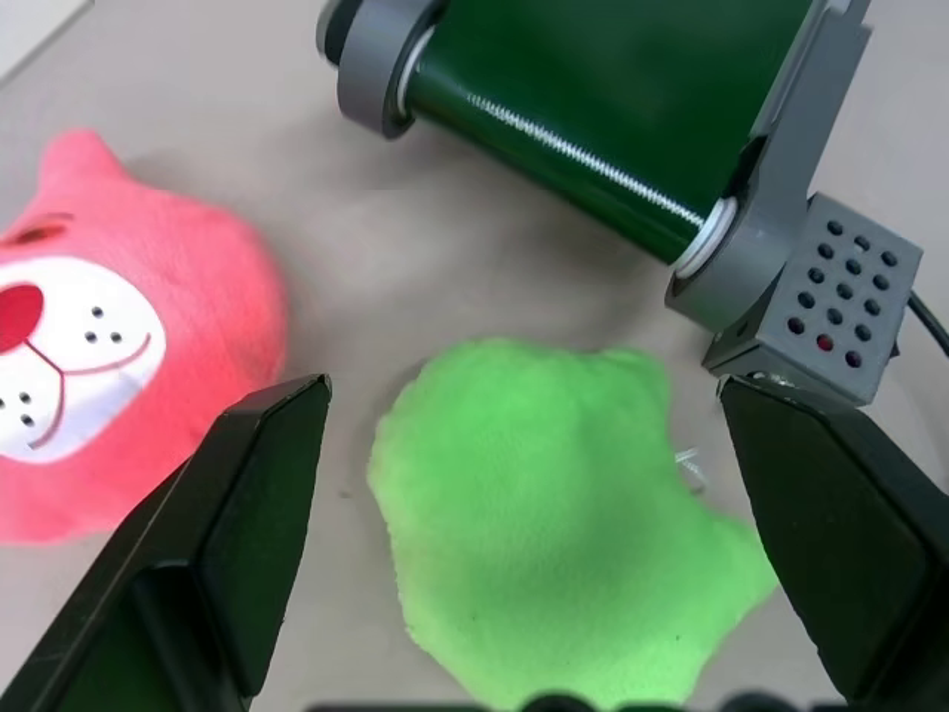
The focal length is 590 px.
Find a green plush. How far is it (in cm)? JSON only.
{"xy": [561, 564], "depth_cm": 12.6}
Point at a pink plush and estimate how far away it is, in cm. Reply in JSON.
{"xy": [143, 307], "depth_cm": 12.7}
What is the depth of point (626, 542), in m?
0.128
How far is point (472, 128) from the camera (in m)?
0.142
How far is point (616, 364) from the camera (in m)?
0.157
